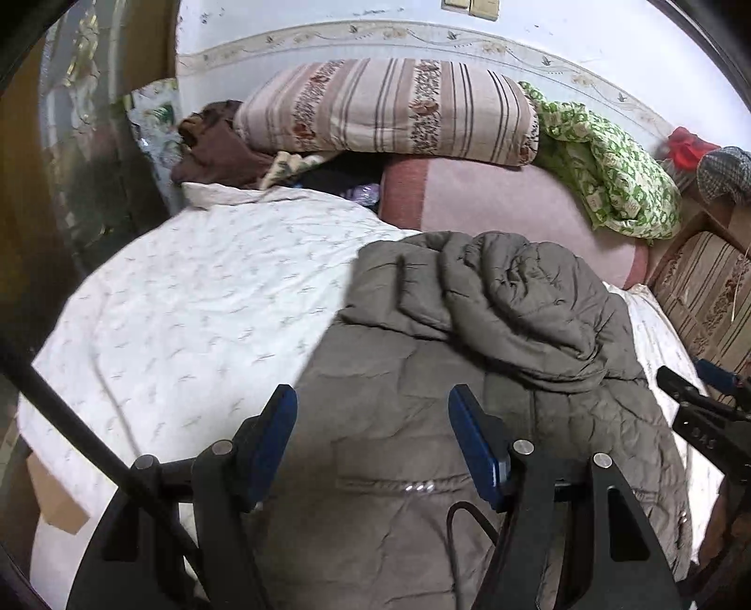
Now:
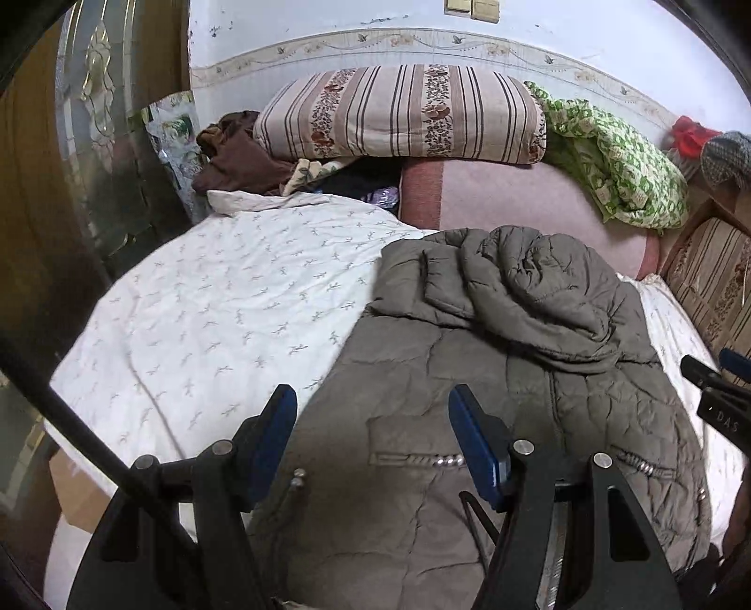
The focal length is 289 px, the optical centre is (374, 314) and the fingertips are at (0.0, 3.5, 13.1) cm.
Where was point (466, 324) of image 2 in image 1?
[444, 337]
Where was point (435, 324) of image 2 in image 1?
[410, 335]
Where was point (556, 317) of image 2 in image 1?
[541, 335]
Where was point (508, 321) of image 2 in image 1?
[488, 336]
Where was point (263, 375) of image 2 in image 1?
[226, 386]
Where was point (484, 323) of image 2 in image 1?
[463, 337]
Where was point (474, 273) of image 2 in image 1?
[454, 283]
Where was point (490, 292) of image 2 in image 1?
[470, 304]
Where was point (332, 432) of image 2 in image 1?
[295, 452]
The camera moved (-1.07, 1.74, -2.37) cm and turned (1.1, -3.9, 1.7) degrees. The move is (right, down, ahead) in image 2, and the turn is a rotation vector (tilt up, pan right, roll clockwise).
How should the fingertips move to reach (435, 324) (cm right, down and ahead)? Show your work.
Match in image 1: (410, 335)
Lens distortion: small
Without the rotation = (410, 335) rotated by (-1.1, 3.9, -1.7) degrees = (431, 339)
Parallax in y = 339 - 324 = 15 px
Pixels from centre = 339 - 314 = 25 px
Depth = (focal length * move down - pixels from centre * move ahead) / parallax = (289 * 1.74 - 25 * (-2.37)) / 15 = (502.86 - (-59.25)) / 15 = 562.11 / 15 = 37.5 cm
Right of the camera ~ 8.1 cm
Down from the camera ~ 1.3 cm
Offset = (right, down, depth) - fingertips = (8.1, 1.3, 37.5) - (0.0, 3.5, 13.1) = (8.1, -2.2, 24.4) cm
Would the fingertips close on that exact spot? no
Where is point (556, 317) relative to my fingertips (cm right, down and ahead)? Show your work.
Match in image 1: (541, 335)
Lens distortion: noticeable, but triangulation still works here
Without the rotation = (541, 335) rotated by (-1.1, 3.9, -1.7) degrees = (569, 336)
Parallax in y = 336 - 317 = 19 px
Pixels from centre = 336 - 314 = 22 px
Depth = (focal length * move down - pixels from centre * move ahead) / parallax = (289 * 1.74 - 22 * (-2.37)) / 19 = (502.86 - (-52.14)) / 19 = 555 / 19 = 29.2 cm
Right of the camera ~ 21.5 cm
Down from the camera ~ 0.4 cm
Offset = (right, down, depth) - fingertips = (21.5, 0.4, 29.2) - (0.0, 3.5, 13.1) = (21.5, -3.1, 16.1) cm
Would the fingertips close on that exact spot? no
